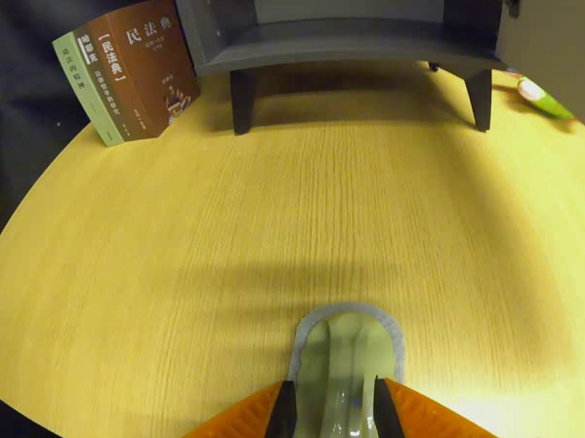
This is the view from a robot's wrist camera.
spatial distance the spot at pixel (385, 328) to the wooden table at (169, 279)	6.8 inches
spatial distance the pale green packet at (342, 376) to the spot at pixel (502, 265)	6.2 inches
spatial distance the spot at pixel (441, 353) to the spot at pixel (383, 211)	5.5 inches
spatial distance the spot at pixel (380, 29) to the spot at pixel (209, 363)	18.4 inches
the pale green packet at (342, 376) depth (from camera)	5.7 inches
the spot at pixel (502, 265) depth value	8.1 inches
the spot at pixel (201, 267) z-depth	9.7 inches
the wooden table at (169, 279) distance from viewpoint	9.6 inches
